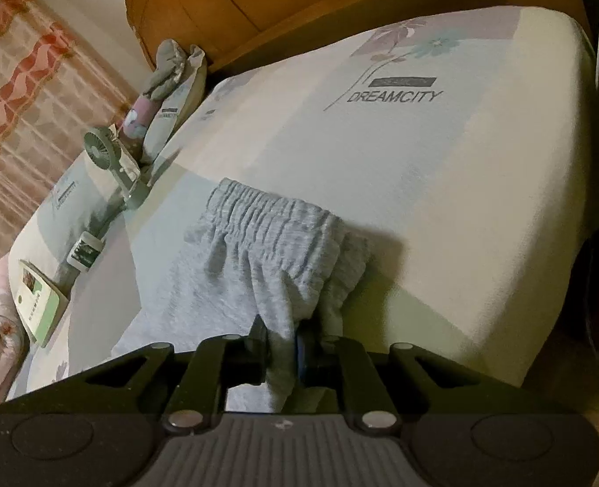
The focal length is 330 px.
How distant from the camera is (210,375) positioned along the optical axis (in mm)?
74

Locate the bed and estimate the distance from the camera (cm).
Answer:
(449, 192), 16.9 cm

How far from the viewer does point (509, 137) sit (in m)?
0.159

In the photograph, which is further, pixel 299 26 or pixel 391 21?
pixel 299 26

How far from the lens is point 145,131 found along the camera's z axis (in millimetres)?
965

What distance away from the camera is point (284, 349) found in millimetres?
120

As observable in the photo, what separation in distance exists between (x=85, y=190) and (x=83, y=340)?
0.461 m

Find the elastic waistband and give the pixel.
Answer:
[268,214]

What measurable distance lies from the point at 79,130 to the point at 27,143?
44.8 cm

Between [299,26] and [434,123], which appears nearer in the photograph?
[434,123]

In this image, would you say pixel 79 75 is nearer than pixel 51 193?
No

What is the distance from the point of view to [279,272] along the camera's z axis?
141mm

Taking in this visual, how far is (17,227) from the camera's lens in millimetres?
1817

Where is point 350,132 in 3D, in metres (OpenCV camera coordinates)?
(0.043, -0.093, 0.262)

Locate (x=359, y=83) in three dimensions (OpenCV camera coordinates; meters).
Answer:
(0.063, -0.164, 0.305)

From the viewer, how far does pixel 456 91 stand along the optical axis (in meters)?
0.206

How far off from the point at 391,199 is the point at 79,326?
1.912 ft

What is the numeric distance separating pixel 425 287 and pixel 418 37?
296mm

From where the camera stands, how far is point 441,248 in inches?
6.10
